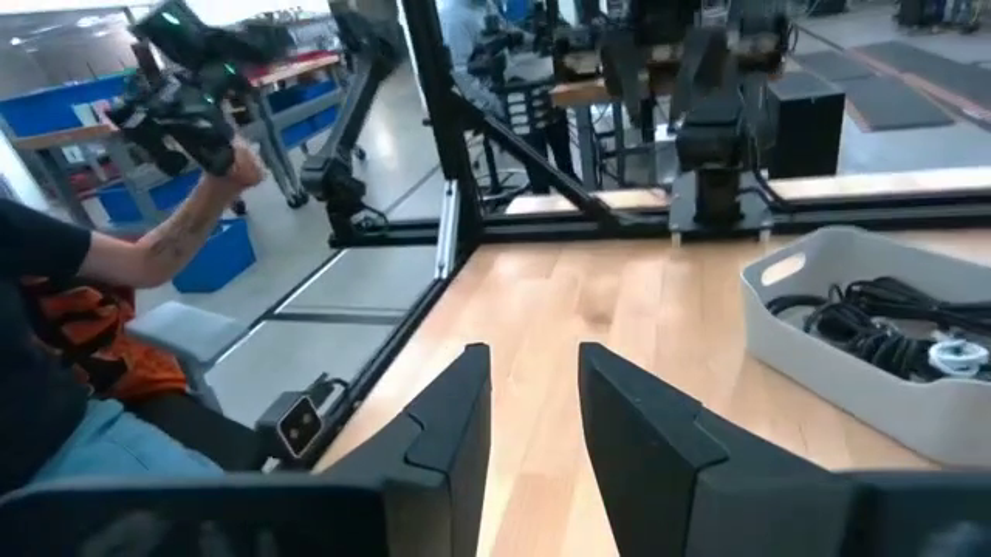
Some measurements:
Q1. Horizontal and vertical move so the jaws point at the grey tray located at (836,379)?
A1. right by 9.7 inches and down by 5.8 inches

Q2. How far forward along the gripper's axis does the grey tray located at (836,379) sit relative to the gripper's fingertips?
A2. 9.1 inches

